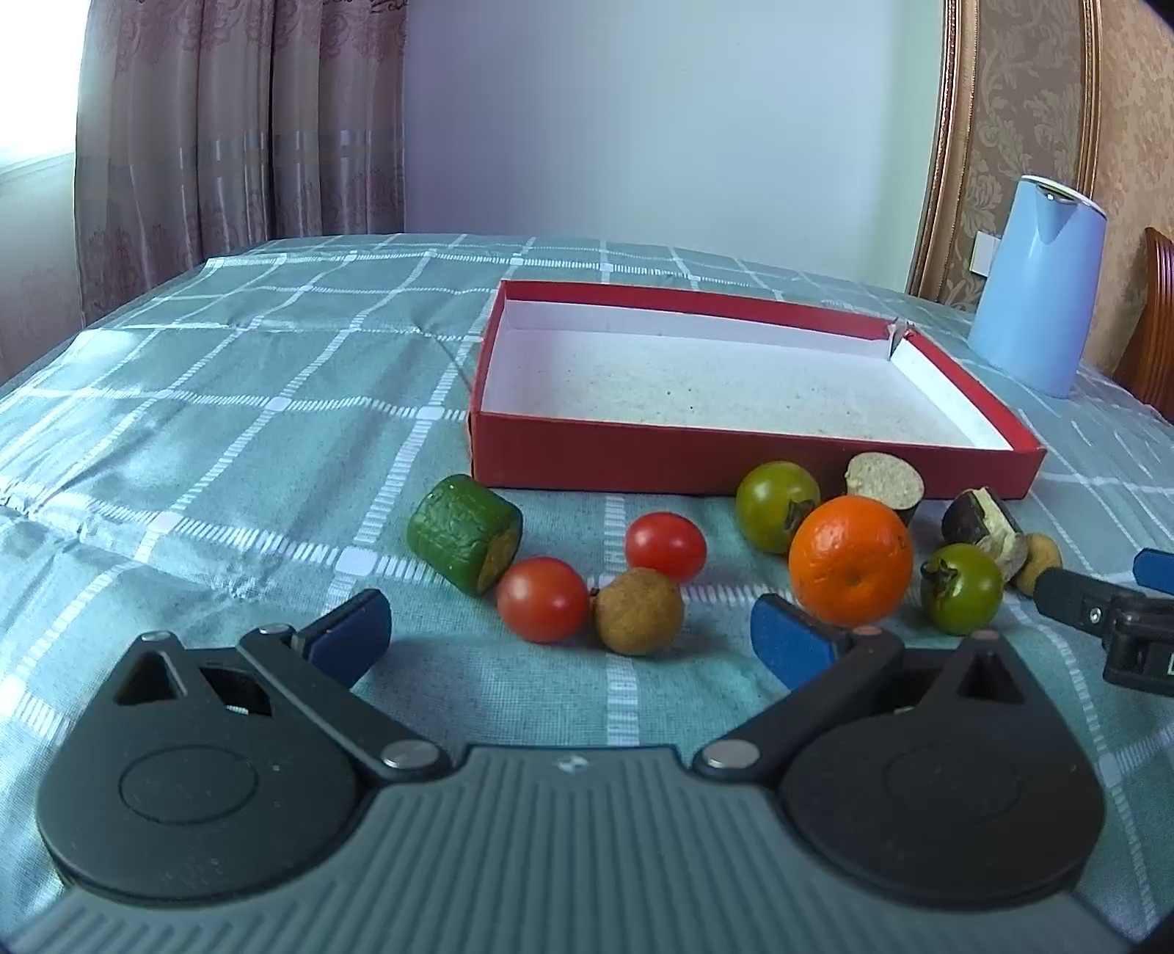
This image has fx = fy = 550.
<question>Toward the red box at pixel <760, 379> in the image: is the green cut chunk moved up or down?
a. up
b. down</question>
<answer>a</answer>
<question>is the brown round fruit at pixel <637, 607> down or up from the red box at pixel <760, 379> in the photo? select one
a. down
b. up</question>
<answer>a</answer>
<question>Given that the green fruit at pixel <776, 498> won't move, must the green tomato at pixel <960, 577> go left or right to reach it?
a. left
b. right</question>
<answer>a</answer>
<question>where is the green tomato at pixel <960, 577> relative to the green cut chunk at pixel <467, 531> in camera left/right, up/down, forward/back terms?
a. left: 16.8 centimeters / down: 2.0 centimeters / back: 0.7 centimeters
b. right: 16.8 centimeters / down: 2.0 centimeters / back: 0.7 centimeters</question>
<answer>b</answer>
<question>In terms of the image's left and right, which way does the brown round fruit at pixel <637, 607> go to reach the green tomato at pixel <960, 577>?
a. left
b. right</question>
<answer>b</answer>
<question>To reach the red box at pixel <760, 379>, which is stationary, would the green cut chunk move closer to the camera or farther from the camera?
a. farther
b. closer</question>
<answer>a</answer>
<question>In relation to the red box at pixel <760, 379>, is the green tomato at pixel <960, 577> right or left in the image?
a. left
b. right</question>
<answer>b</answer>
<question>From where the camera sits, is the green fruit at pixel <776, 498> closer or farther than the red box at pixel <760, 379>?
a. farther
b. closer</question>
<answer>b</answer>
